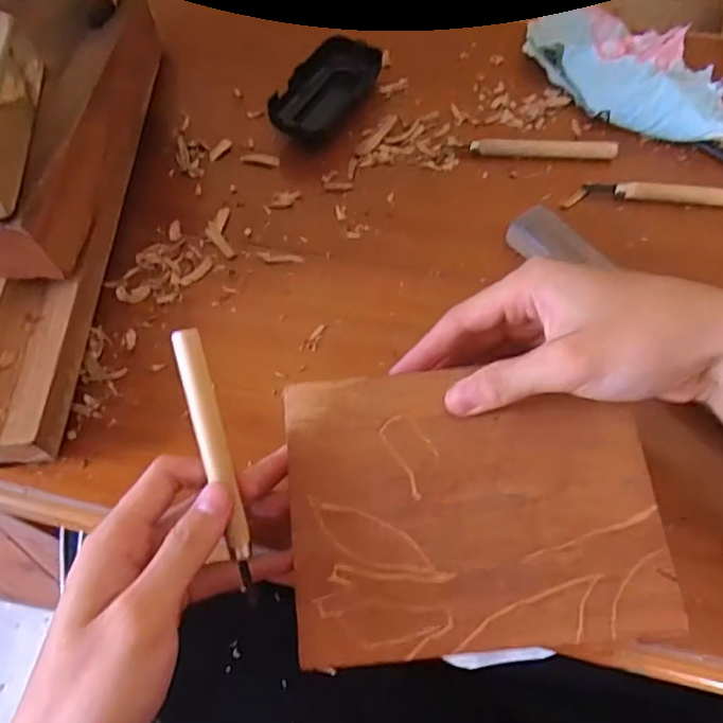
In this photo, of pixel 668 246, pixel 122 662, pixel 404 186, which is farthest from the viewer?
pixel 404 186

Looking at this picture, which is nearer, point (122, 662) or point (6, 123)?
point (122, 662)

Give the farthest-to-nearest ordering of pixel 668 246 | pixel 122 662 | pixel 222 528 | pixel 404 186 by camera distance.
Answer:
pixel 404 186 > pixel 668 246 > pixel 222 528 > pixel 122 662

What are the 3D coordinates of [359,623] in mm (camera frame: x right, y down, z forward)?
(-1, 118, 274)

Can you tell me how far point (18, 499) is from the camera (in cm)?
35.1

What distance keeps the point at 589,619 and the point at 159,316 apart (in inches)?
11.90

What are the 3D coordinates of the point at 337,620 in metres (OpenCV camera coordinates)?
(-0.011, 0.117, 0.274)

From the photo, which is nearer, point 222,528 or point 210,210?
point 222,528

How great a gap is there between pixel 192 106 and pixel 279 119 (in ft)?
0.33

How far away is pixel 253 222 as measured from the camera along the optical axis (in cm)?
43.4

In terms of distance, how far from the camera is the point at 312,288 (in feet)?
1.32

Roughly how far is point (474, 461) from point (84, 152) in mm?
290

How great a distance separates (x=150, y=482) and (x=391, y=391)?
0.12m

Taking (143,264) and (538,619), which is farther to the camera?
(143,264)

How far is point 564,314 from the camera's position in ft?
0.91

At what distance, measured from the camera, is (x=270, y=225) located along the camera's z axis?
1.420ft

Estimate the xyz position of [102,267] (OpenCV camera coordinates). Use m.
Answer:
(-0.173, -0.063, 0.407)

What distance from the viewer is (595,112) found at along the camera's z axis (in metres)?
0.46

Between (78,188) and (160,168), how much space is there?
10.5cm

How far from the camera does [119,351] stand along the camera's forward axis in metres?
0.39

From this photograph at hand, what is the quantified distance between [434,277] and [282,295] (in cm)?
10.1

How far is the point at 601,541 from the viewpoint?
281 mm

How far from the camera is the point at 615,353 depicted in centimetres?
25.5
